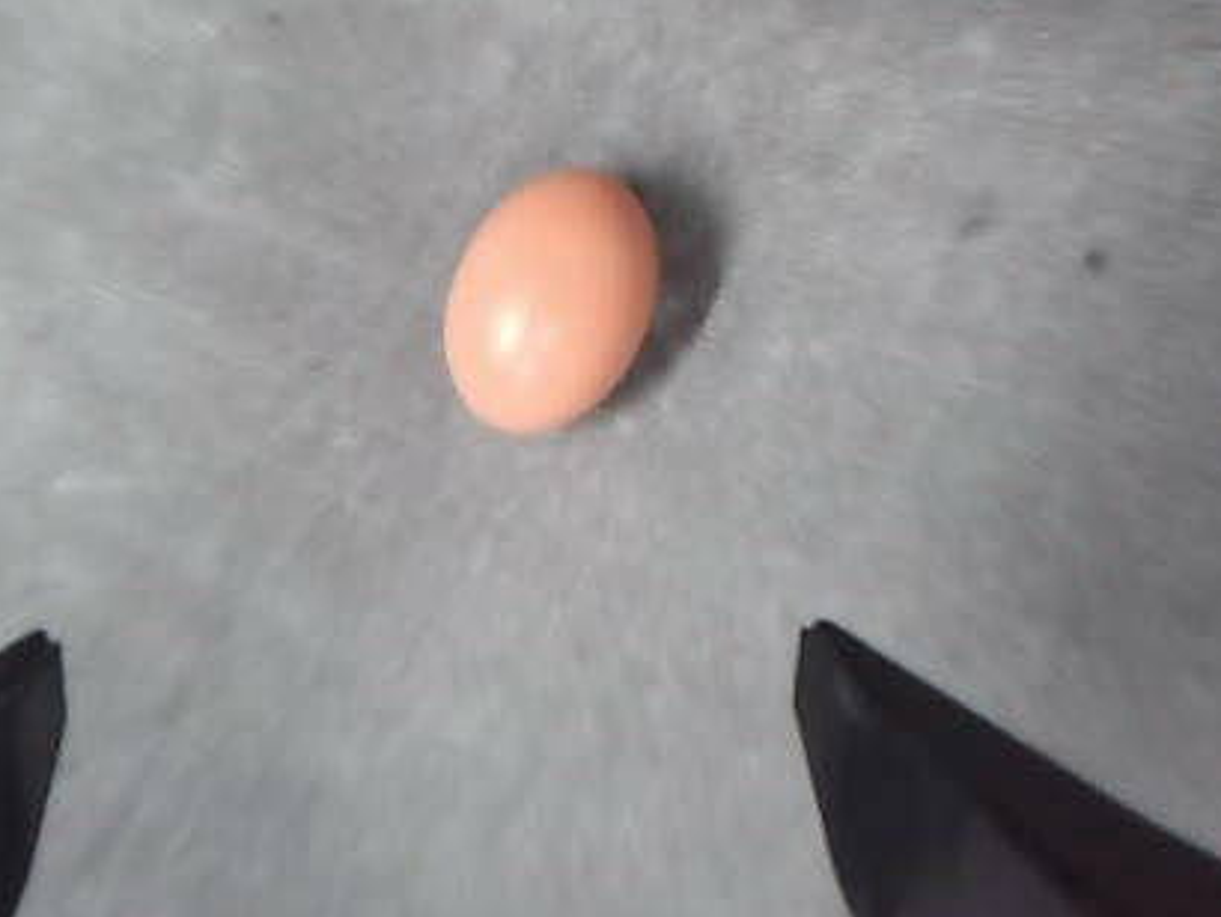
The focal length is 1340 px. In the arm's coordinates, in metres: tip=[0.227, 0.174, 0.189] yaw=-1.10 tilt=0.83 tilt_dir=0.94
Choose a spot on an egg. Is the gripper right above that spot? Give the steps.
Egg: pixel (555, 284)
Going straight down, the gripper lands at: (804, 761)
Gap right in the image ≈ -0.035 m
Gap up in the image ≈ 0.094 m
Image right, in the arm's axes = (cos(yaw), sin(yaw)) = (cos(-1.10), sin(-1.10)) = (0.454, -0.891)
Image up, in the arm's axes = (-sin(yaw), cos(yaw)) = (0.891, 0.454)
Move = gap right × image right + gap up × image up = -0.035 × (0.454, -0.891) + 0.094 × (0.891, 0.454) = (0.068, 0.074) m
Goal = tip + move = (0.227, 0.174) + (0.068, 0.074) = (0.295, 0.248) m
Length of the move = √(0.068² + 0.074²) = 0.100 m
Lined up (within 0.02 m)? 0.100 ≥ 0.02, so no
